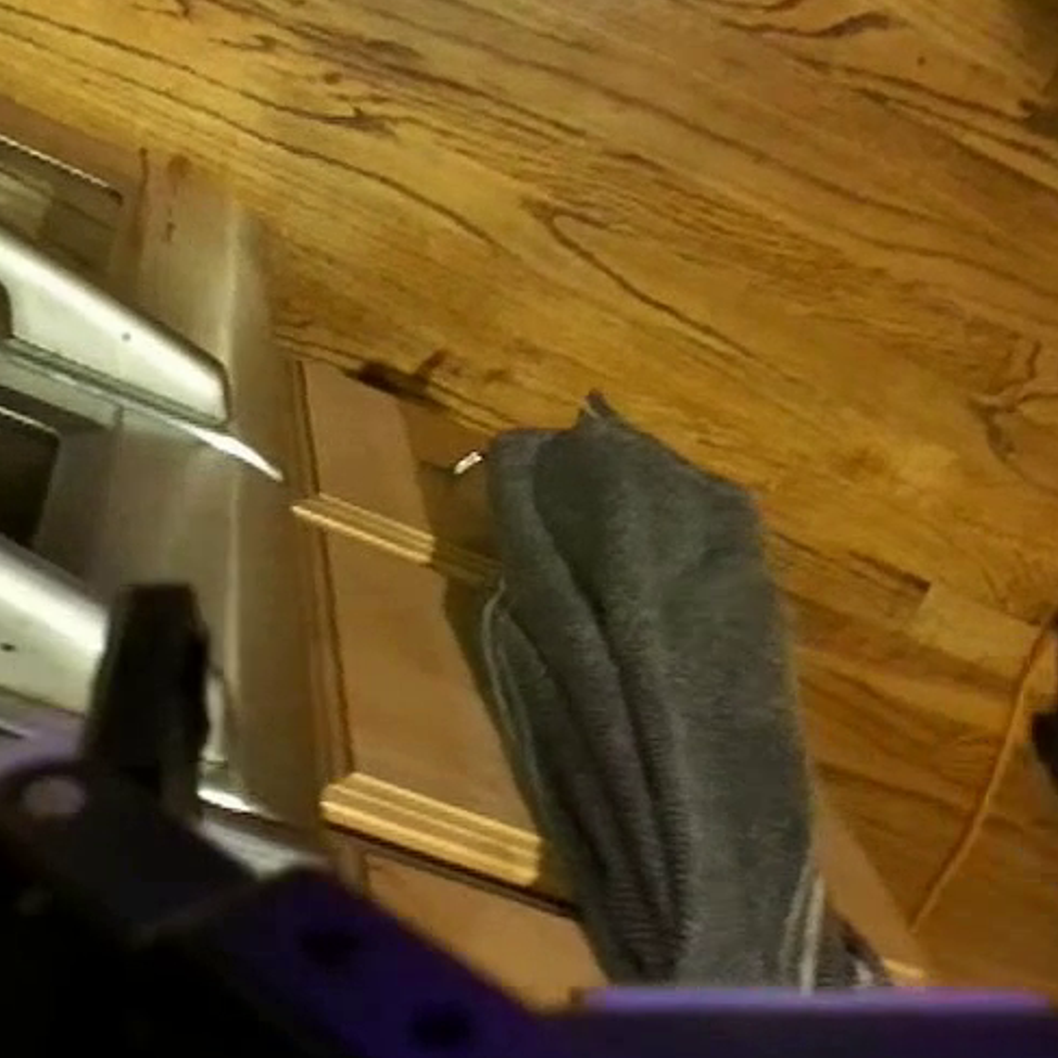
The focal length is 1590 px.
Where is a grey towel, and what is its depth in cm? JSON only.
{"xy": [633, 611], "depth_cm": 75.9}
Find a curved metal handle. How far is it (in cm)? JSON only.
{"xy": [72, 318], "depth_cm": 71.7}
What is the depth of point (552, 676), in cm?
75.0
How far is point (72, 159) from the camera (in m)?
1.094
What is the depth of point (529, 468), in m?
0.934
